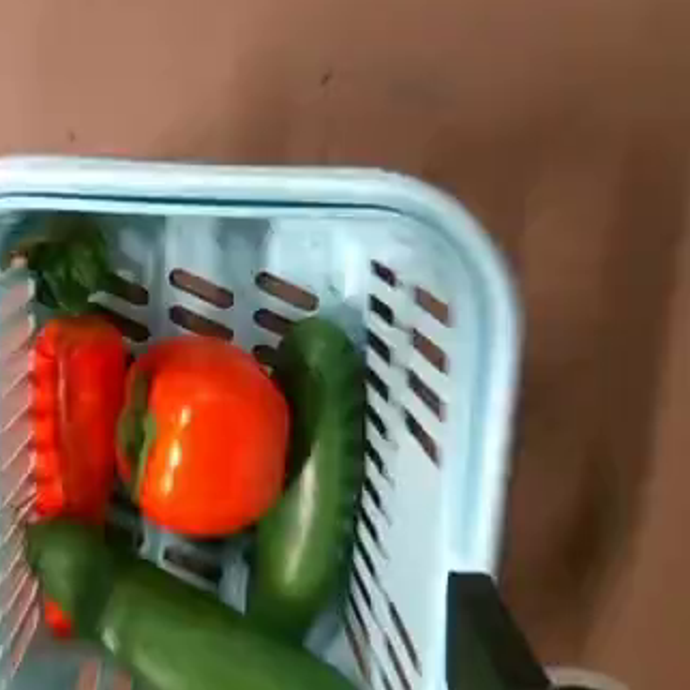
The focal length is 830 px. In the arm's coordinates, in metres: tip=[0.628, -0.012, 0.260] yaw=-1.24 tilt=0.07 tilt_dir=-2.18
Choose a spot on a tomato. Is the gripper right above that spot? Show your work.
Tomato: at (204, 414)
Where the gripper would land: (215, 311)
Error right in the picture ≈ -0.005 m
Error up in the picture ≈ -0.030 m
Picture right, in the arm's axes = (cos(yaw), sin(yaw)) = (cos(-1.24), sin(-1.24)) = (0.325, -0.946)
Picture up, in the arm's axes = (-sin(yaw), cos(yaw)) = (0.946, 0.325)
Move = error right × picture right + error up × picture up = -0.005 × (0.325, -0.946) + (-0.030) × (0.946, 0.325) = (-0.030, -0.005) m
New position = tip + move = (0.628, -0.012) + (-0.030, -0.005) = (0.598, -0.017) m
Distance to move = √((-0.030)² + (-0.005)²) = 0.030 m
Lined up (within 0.02 m)? 0.030 ≥ 0.02, so no
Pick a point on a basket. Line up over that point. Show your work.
Basket: at (230, 251)
Where the gripper would land: (215, 311)
Error right in the picture ≈ 0.008 m
Error up in the picture ≈ 0.029 m
Picture right, in the arm's axes = (cos(yaw), sin(yaw)) = (cos(-1.24), sin(-1.24)) = (0.325, -0.946)
Picture up, in the arm's axes = (-sin(yaw), cos(yaw)) = (0.946, 0.325)
Move = error right × picture right + error up × picture up = 0.008 × (0.325, -0.946) + 0.029 × (0.946, 0.325) = (0.030, 0.002) m
New position = tip + move = (0.628, -0.012) + (0.030, 0.002) = (0.658, -0.010) m
Distance to move = √(0.030² + 0.002²) = 0.030 m
Lined up to begin with (within 0.02 m)? 0.030 ≥ 0.02, so no
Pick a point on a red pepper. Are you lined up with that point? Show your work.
Red pepper: at (76, 350)
Where the gripper would land: (215, 311)
Error right in the picture ≈ -0.061 m
Error up in the picture ≈ -0.010 m
Picture right, in the arm's axes = (cos(yaw), sin(yaw)) = (cos(-1.24), sin(-1.24)) = (0.325, -0.946)
Picture up, in the arm's axes = (-sin(yaw), cos(yaw)) = (0.946, 0.325)
Move = error right × picture right + error up × picture up = -0.061 × (0.325, -0.946) + (-0.010) × (0.946, 0.325) = (-0.029, 0.054) m
New position = tip + move = (0.628, -0.012) + (-0.029, 0.054) = (0.599, 0.042) m
Distance to move = √((-0.029)² + 0.054²) = 0.061 m
Lined up (within 0.02 m)? 0.061 ≥ 0.02, so no
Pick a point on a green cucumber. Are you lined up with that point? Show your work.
Green cucumber: at (253, 686)
Where the gripper would land: (215, 311)
Error right in the picture ≈ 0.014 m
Error up in the picture ≈ -0.147 m
Picture right, in the arm's axes = (cos(yaw), sin(yaw)) = (cos(-1.24), sin(-1.24)) = (0.325, -0.946)
Picture up, in the arm's axes = (-sin(yaw), cos(yaw)) = (0.946, 0.325)
Move = error right × picture right + error up × picture up = 0.014 × (0.325, -0.946) + (-0.147) × (0.946, 0.325) = (-0.135, -0.061) m
New position = tip + move = (0.628, -0.012) + (-0.135, -0.061) = (0.493, -0.073) m
Distance to move = √((-0.135)² + (-0.061)²) = 0.148 m
Lined up (within 0.02 m)? 0.148 ≥ 0.02, so no
